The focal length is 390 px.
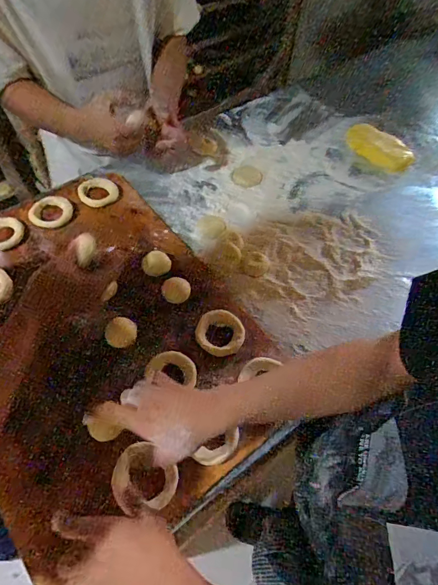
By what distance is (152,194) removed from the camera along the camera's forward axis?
779mm

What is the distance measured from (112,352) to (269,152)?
560 millimetres

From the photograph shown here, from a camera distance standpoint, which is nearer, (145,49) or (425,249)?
(425,249)

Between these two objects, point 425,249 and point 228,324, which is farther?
point 425,249

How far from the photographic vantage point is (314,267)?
69.8cm

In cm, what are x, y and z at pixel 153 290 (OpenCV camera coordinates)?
(-10.8, -0.3, 63.5)

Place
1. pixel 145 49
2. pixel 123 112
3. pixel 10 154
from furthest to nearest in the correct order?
pixel 10 154, pixel 145 49, pixel 123 112

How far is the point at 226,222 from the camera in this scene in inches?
29.09

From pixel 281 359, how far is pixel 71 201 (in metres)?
0.487

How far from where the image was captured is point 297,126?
98.9 cm

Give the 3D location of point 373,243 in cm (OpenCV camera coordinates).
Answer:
(29.5, -9.3, 73.4)

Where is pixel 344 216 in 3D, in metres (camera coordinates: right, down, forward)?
(0.248, -0.150, 0.762)

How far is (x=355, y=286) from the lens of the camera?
0.676 m

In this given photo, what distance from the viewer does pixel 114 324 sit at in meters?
0.599

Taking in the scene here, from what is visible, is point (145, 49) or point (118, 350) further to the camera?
point (145, 49)

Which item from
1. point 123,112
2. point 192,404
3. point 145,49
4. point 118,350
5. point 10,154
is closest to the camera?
point 192,404

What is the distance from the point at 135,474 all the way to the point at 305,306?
366 millimetres

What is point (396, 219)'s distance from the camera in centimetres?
76.6

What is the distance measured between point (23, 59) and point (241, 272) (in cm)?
56.2

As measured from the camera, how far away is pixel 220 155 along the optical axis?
2.759 feet

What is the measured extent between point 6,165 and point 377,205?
1443 mm

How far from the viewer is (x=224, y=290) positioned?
2.159 feet

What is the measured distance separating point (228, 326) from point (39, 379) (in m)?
0.291
